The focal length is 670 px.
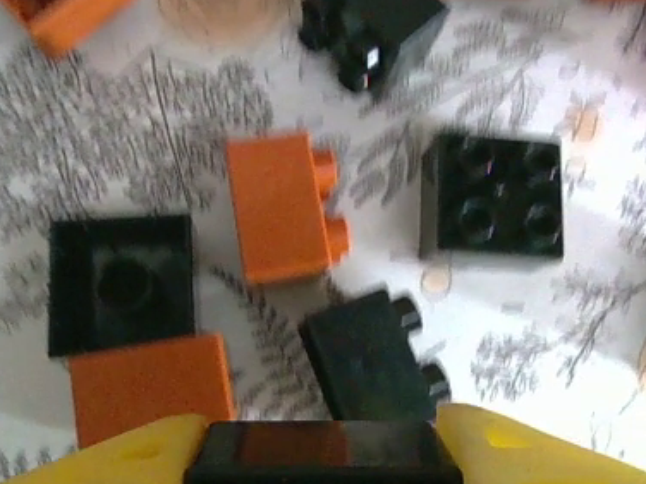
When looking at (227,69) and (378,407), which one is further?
(227,69)

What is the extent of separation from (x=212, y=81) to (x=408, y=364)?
3.72 inches

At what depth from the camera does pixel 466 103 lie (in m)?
0.19

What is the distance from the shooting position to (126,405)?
136 millimetres

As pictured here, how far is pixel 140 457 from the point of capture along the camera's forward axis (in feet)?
0.26

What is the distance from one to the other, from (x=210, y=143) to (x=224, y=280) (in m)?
0.04

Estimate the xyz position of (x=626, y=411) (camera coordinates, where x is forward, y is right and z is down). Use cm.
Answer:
(17.7, 7.9, 4.4)

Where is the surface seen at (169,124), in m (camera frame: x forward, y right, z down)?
(0.180, -0.042, -0.032)

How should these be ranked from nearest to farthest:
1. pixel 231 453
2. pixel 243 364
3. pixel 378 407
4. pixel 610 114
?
pixel 231 453 < pixel 378 407 < pixel 243 364 < pixel 610 114

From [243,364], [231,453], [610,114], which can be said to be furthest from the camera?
[610,114]

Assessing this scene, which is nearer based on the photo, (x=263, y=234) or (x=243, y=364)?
(x=263, y=234)

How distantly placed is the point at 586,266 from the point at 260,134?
0.10 metres

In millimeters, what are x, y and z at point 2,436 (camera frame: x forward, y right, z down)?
(162, -77, 47)

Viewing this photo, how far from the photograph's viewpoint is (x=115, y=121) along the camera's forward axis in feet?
0.58

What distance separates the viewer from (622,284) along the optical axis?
183 mm

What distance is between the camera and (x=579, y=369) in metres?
0.18

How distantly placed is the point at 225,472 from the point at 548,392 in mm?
125

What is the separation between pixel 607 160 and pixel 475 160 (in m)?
0.05

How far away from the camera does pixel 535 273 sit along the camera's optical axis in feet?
0.60

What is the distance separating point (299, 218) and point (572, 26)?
111mm

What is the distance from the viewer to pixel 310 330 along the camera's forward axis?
143 millimetres

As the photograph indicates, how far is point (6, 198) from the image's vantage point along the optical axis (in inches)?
6.77

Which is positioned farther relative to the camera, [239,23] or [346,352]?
[239,23]
